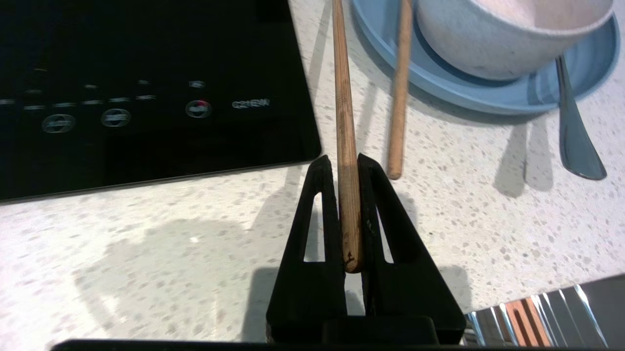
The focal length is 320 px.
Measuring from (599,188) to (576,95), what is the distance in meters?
0.064

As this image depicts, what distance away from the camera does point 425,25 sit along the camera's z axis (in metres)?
0.218

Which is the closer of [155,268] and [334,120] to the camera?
[155,268]

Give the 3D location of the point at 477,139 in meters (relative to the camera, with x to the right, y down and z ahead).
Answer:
(0.115, -0.028, 0.215)

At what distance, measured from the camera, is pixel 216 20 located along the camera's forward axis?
22.9 centimetres

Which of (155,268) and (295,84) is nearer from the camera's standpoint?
(155,268)

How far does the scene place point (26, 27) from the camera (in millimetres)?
213

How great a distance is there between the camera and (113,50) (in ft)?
0.691

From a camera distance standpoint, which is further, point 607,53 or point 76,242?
point 607,53

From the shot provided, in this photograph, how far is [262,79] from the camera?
210mm

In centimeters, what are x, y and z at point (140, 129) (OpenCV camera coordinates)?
(-10.0, -3.0, 18.8)

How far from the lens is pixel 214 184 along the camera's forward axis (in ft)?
0.603

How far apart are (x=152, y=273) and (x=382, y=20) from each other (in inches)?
8.88

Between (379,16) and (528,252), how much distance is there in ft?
0.621

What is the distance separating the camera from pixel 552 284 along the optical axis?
0.180 metres

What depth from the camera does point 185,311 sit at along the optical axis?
0.513 feet

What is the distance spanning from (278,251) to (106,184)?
0.101 metres

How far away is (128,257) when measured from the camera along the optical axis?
0.164 metres

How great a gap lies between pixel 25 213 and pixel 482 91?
28.9 centimetres

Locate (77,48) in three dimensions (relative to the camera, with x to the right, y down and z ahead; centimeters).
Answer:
(-15.3, -8.7, 20.9)

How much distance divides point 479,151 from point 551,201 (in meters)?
0.054
